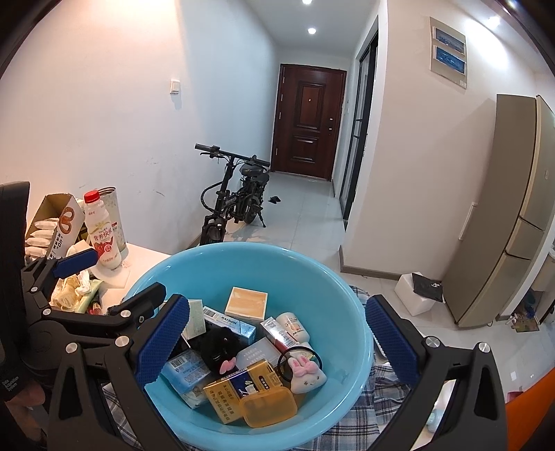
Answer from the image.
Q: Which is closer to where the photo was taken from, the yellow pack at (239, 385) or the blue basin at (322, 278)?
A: yellow pack
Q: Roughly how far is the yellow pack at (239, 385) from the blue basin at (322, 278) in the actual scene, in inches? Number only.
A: 7
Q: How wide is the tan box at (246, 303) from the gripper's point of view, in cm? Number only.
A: 6
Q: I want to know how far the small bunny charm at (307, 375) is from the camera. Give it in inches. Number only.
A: 8
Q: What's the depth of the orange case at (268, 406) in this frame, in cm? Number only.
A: 17
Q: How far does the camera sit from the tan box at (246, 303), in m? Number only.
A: 0.31
